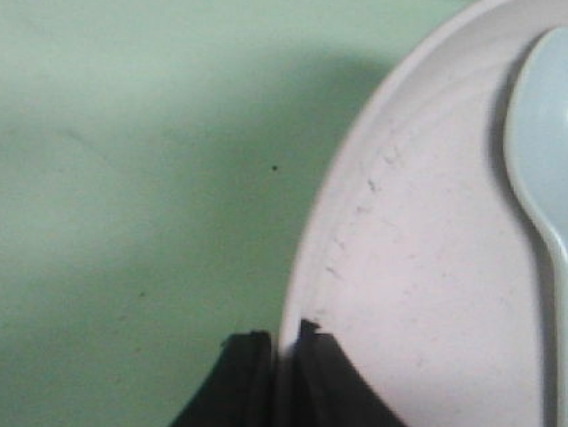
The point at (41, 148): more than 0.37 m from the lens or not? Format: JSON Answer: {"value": false}
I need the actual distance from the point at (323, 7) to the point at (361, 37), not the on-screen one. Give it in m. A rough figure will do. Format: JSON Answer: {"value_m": 0.02}
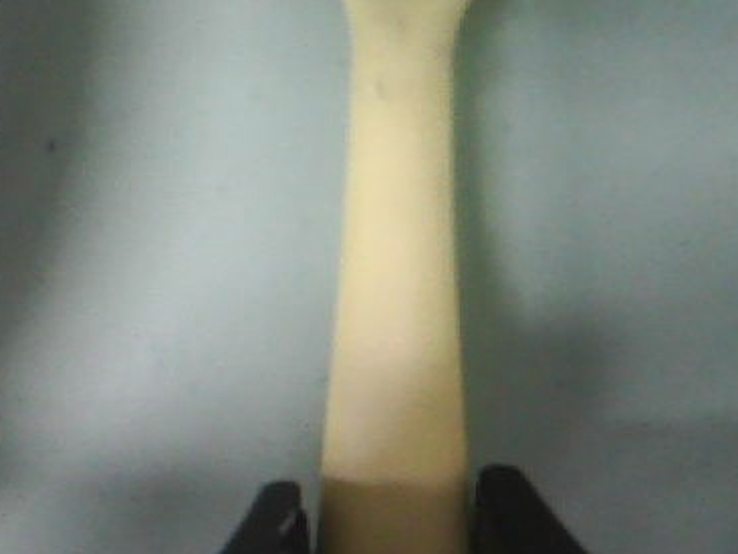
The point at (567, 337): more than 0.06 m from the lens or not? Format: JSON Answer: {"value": true}
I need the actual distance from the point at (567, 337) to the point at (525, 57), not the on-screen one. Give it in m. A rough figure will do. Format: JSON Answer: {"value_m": 0.04}
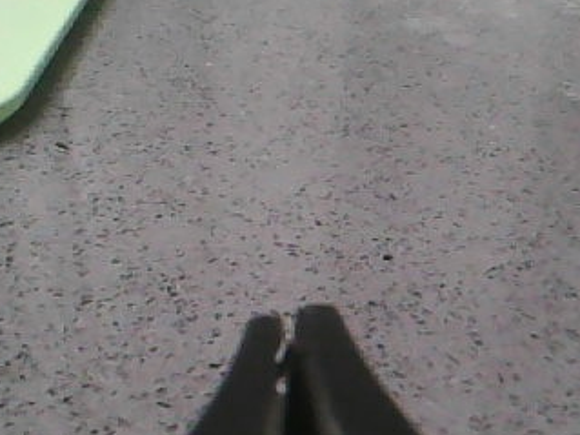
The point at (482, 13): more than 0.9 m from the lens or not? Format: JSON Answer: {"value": false}
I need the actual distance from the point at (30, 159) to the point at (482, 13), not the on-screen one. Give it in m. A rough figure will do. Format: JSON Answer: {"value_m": 0.28}
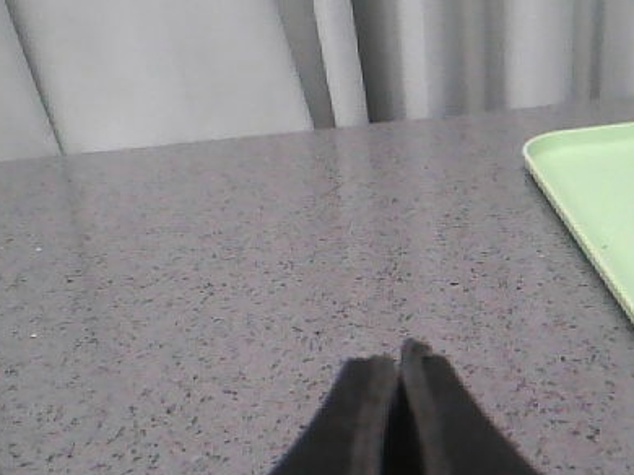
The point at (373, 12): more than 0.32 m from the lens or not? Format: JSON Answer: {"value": true}
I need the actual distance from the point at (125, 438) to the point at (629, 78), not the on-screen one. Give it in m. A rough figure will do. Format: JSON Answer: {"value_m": 0.50}
